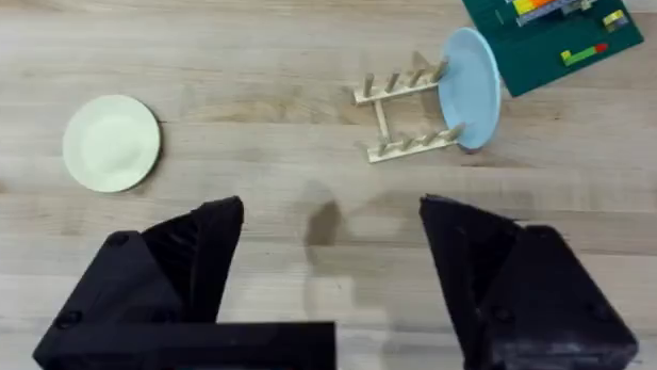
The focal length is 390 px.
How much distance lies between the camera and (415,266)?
16.70 inches

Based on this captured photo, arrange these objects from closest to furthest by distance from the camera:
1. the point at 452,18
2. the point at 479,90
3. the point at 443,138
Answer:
the point at 479,90
the point at 443,138
the point at 452,18

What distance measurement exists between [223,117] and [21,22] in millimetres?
287

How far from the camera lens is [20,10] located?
1.585 feet

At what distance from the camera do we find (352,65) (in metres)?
0.451

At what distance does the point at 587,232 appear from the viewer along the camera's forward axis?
0.418 m

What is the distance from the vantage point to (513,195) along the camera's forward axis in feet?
1.398

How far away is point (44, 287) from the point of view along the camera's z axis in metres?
0.445

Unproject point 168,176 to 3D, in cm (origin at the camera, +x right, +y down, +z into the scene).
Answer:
(-18.4, -1.0, 45.0)

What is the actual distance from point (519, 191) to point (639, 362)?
0.208 m

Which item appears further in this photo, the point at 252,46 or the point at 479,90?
the point at 252,46

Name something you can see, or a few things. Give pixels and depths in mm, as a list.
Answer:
- dish rack (405,112): 442 mm
- pale blue plate (473,86): 365 mm

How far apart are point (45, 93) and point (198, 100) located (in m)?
0.190

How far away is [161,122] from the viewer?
45.7 cm

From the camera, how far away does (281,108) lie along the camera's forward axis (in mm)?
451

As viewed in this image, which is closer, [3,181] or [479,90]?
[479,90]

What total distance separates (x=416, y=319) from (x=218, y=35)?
15.61 inches

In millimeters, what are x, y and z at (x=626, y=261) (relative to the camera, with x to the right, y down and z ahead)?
(316, 81, 412)
